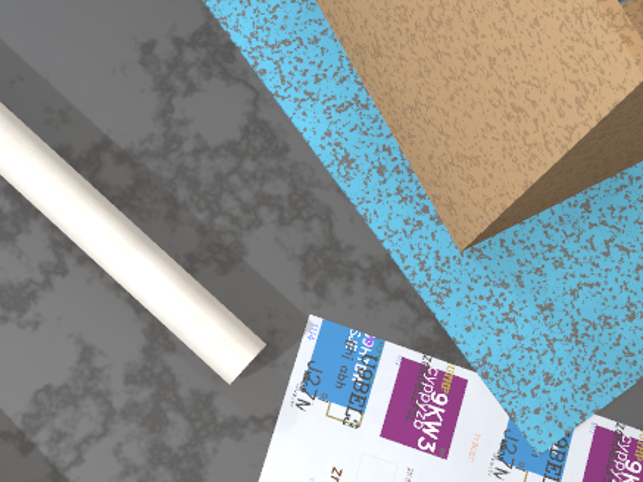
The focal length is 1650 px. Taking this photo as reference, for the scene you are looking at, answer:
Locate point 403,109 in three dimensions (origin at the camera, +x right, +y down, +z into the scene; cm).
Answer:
(3.9, -6.2, 78.5)

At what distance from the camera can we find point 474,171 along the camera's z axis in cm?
74.7

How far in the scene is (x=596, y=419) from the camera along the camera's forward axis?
2.594 feet

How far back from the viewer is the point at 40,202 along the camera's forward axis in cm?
74.2

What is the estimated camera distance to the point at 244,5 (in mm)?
812

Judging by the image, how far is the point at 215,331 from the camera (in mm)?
736

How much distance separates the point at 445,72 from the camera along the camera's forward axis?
2.395 feet

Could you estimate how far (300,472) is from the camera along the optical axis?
752 millimetres

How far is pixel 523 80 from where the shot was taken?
0.672 meters

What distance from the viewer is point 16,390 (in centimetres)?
73.4
